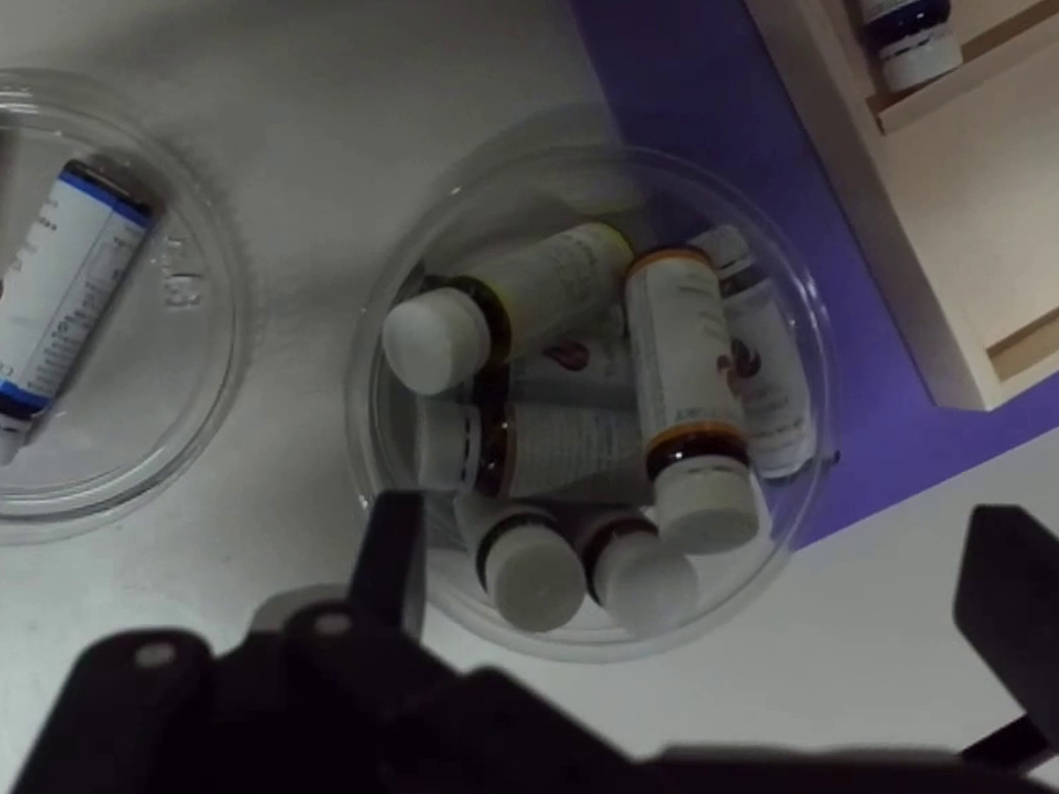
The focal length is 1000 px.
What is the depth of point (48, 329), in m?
0.248
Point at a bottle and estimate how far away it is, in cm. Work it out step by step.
Position in the image: (684, 360)
Edge pixels: (639, 409), (735, 394)
Span in pixels = sqrt((735 - 639)**2 + (409 - 394)**2) = 97 px
Actual span ~ 2.2 cm
Distance from the camera = focal length * actual span / span in pixels = 1000 * 2.2 / 97 = 22.7 cm
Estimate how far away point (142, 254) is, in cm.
27.5
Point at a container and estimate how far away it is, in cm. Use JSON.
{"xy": [133, 415], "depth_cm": 27.7}
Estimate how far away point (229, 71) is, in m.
0.277
